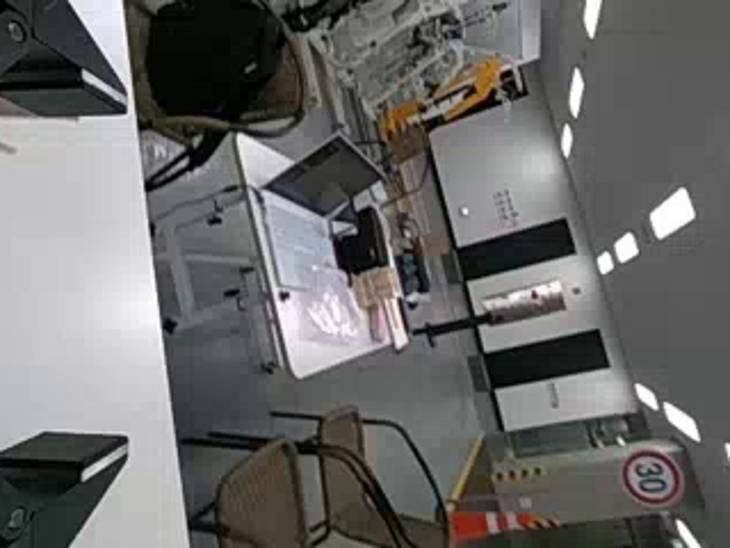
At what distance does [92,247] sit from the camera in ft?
1.749

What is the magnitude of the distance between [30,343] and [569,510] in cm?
827.3

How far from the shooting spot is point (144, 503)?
506 millimetres

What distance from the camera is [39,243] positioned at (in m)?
0.476

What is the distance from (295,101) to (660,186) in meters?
4.619

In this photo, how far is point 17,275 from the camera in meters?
0.446

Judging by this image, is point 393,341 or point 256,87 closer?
point 256,87

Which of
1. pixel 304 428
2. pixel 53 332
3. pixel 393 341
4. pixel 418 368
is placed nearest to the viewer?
pixel 53 332

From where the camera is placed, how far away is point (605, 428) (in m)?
9.439

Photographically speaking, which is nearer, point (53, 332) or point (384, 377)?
point (53, 332)

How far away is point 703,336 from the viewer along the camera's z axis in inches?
190.44

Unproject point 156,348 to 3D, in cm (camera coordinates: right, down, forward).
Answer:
(-24.6, 8.7, 57.6)

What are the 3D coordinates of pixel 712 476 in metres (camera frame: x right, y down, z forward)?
(4.005, 2.332, 5.742)

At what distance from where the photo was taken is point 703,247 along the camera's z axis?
13.993ft

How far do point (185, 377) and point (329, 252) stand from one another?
0.900 meters

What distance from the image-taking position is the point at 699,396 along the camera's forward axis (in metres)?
5.446

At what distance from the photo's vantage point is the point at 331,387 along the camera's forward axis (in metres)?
3.169

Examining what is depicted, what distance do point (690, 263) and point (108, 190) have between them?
5.321m

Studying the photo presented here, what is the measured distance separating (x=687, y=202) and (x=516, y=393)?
628.2 cm

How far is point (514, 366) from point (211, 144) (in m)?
9.181

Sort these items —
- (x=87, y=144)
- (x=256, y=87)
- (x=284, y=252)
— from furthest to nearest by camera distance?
(x=256, y=87), (x=284, y=252), (x=87, y=144)

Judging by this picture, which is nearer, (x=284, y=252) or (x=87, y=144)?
(x=87, y=144)

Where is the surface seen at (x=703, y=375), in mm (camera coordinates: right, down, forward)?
(3495, 1051, 5142)
